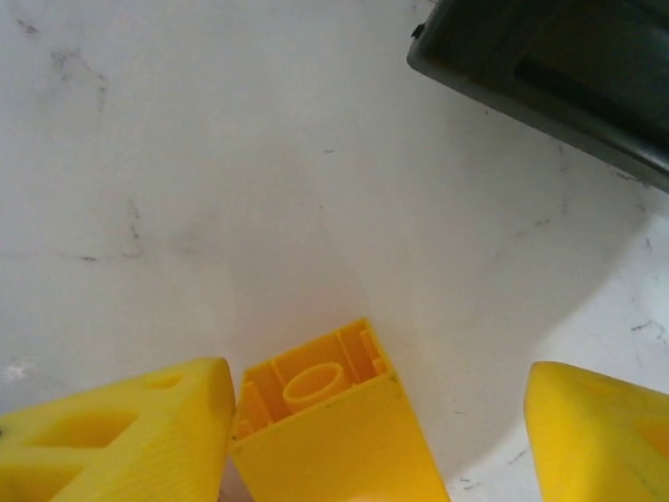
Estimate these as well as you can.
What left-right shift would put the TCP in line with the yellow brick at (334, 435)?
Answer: left: 0.3 inches
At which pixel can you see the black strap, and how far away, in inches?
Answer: can't see any black strap
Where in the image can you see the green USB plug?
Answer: no green USB plug in this image
